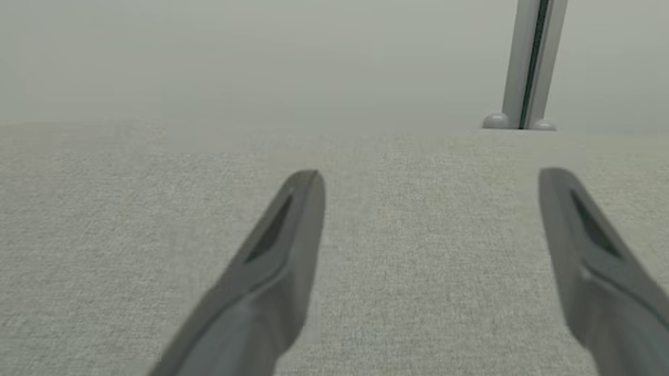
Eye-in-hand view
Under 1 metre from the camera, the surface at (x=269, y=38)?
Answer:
Yes.
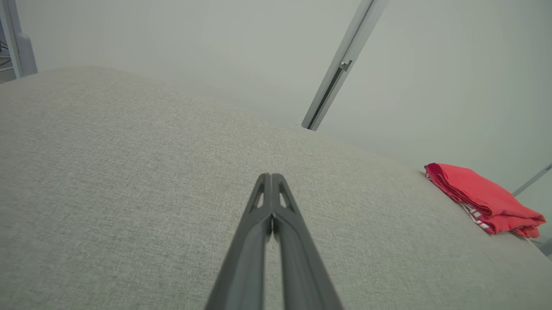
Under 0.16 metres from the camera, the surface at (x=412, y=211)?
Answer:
No.
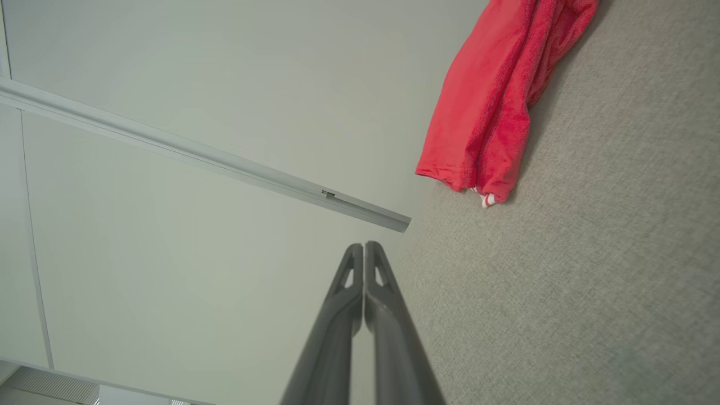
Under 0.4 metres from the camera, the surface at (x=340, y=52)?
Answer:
No.
